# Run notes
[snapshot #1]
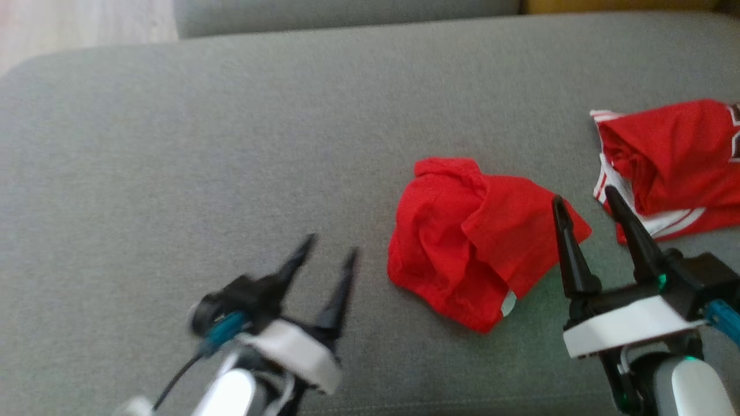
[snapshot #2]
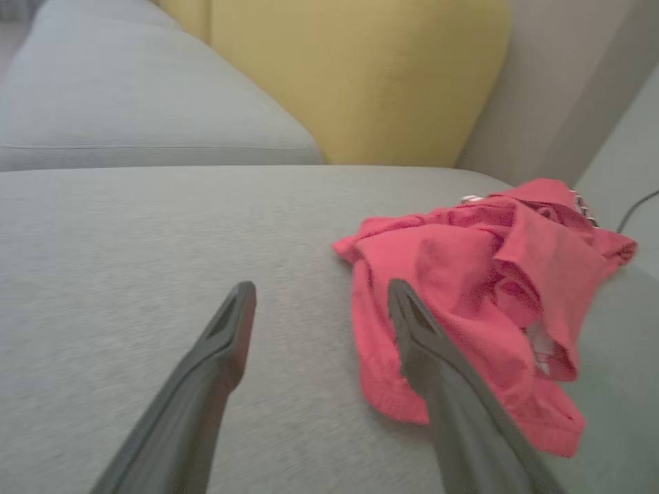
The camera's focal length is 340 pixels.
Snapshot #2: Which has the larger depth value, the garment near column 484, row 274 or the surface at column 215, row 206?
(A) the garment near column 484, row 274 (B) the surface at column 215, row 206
(B)
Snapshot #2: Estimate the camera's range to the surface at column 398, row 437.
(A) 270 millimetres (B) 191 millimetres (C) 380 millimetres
(B)
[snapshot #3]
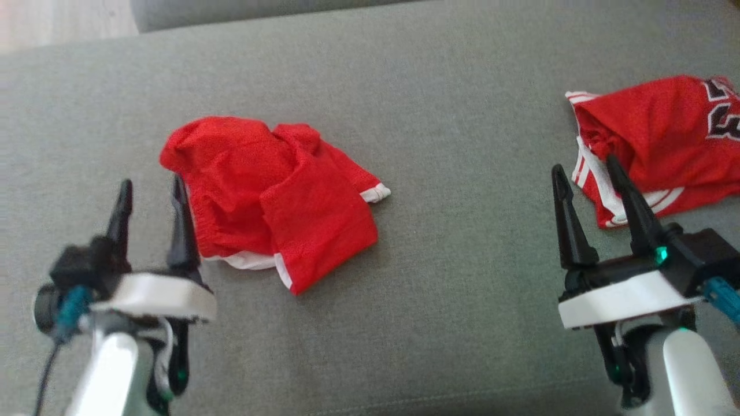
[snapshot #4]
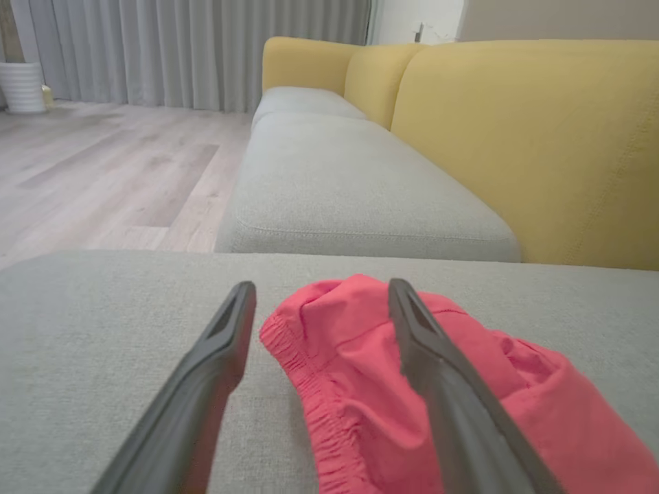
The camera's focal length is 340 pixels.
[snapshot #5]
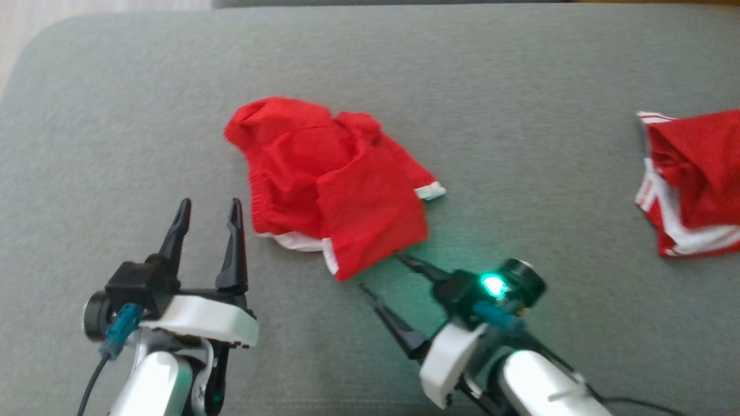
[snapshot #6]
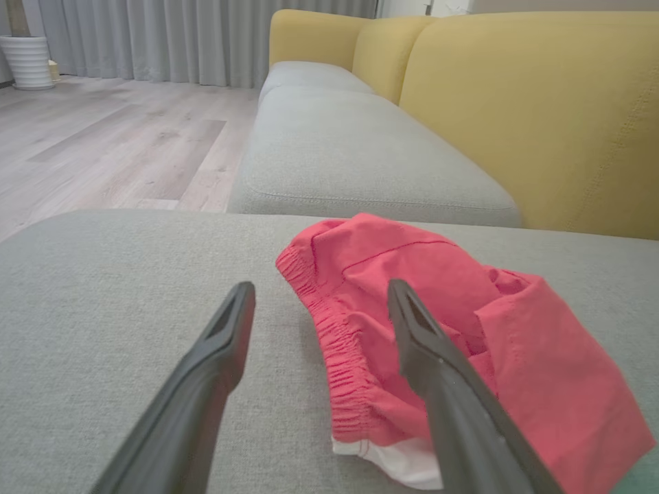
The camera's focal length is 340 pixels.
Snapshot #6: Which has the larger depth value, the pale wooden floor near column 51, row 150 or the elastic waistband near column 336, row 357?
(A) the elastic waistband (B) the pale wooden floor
(B)
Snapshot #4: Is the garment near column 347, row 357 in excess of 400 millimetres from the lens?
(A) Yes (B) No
(B)
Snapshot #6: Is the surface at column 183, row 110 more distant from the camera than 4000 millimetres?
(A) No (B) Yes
(A)
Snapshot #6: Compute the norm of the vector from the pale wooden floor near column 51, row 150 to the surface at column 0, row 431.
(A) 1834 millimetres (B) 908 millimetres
(A)
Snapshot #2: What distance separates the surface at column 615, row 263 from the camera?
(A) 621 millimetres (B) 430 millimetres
(B)
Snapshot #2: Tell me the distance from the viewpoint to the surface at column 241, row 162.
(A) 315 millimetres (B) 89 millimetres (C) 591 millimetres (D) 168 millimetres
(C)
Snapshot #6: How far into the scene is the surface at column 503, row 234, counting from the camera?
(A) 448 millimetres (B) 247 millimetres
(A)
